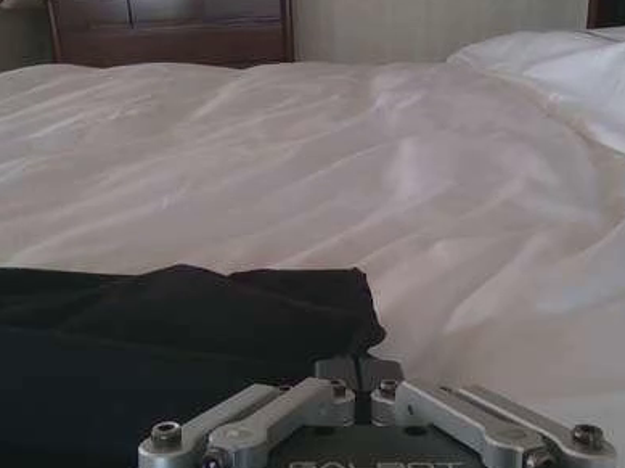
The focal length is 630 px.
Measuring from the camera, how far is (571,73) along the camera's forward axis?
952 millimetres

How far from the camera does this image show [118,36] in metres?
2.957

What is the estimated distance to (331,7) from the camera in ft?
10.970

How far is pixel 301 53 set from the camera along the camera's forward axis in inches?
135.19

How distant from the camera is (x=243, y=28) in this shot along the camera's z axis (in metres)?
2.928

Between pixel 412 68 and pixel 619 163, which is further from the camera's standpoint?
pixel 412 68

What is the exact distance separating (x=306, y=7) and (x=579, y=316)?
3.277 metres

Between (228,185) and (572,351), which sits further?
(228,185)

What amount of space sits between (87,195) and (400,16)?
3.077 metres

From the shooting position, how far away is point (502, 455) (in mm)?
127

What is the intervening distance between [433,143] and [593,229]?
0.845 ft

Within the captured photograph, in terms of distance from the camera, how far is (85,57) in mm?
2991

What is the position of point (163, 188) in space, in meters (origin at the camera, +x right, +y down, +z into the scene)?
(-0.135, -0.041, 0.572)

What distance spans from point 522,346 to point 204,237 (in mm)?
261

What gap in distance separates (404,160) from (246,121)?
273 mm

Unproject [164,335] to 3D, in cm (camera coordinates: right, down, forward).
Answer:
(-6.5, 4.5, 28.0)

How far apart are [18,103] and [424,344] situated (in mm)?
971

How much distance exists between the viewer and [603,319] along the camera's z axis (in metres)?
0.319

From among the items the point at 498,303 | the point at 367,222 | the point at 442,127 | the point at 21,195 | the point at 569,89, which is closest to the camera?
the point at 498,303

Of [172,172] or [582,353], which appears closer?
[582,353]

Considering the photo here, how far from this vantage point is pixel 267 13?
290.1 cm

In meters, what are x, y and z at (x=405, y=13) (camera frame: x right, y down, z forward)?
(0.500, -1.179, 3.343)

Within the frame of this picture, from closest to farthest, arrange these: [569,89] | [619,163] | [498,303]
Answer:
[498,303]
[619,163]
[569,89]
